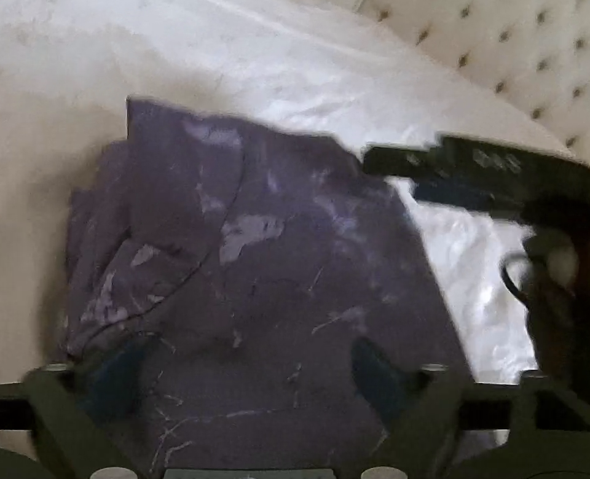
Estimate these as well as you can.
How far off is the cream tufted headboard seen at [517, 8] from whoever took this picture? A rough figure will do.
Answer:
Maybe 119 centimeters.
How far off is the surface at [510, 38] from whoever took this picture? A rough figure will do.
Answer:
Maybe 123 centimeters.
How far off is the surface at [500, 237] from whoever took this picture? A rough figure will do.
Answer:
Maybe 55 centimeters.
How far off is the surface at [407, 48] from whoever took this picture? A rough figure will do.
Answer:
Maybe 122 centimeters.
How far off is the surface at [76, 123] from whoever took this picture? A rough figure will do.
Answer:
Maybe 28 centimeters.
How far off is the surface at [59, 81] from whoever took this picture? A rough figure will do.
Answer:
Maybe 32 centimeters.
